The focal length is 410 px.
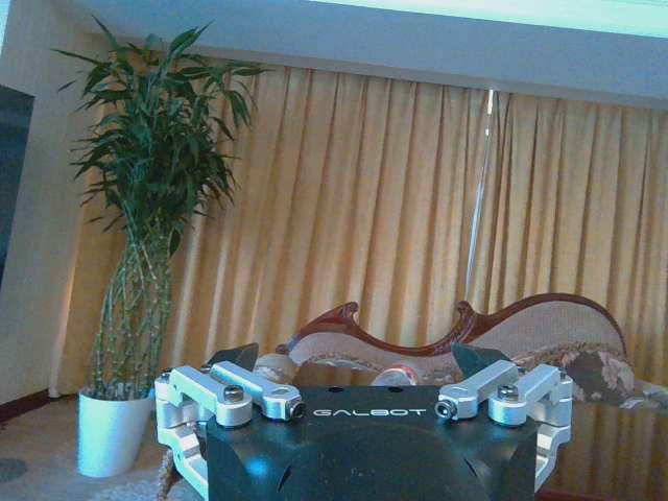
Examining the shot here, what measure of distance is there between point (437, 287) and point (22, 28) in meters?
2.611

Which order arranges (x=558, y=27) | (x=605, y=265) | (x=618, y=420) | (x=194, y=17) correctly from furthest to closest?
(x=605, y=265), (x=194, y=17), (x=558, y=27), (x=618, y=420)

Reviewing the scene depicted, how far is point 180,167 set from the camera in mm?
1928

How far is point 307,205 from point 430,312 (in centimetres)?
102.9

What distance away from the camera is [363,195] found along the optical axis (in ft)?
8.625

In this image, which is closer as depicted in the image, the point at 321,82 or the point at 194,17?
the point at 194,17

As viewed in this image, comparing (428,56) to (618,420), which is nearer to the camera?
(618,420)

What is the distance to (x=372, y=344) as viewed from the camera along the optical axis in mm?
2027

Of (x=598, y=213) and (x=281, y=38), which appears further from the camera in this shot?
(x=598, y=213)

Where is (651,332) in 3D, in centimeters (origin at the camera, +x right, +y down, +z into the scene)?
(196.2, 47.3, 253.2)

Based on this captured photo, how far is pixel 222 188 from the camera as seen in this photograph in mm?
2250

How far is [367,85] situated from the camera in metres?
2.683

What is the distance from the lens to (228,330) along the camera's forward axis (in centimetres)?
259.1

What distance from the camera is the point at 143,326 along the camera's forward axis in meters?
2.014

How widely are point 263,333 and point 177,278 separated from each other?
0.643m

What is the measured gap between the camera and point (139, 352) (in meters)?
2.037

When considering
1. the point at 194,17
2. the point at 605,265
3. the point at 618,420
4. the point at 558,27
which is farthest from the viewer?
the point at 605,265

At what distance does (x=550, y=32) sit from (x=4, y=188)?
8.429ft

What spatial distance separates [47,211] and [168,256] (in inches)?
35.55

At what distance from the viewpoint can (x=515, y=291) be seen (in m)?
2.591

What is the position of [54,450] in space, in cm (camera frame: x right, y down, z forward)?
(-135.7, 93.7, 196.7)

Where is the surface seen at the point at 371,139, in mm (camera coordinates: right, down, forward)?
(227, -757, 2655)

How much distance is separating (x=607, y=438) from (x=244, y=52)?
2677 mm
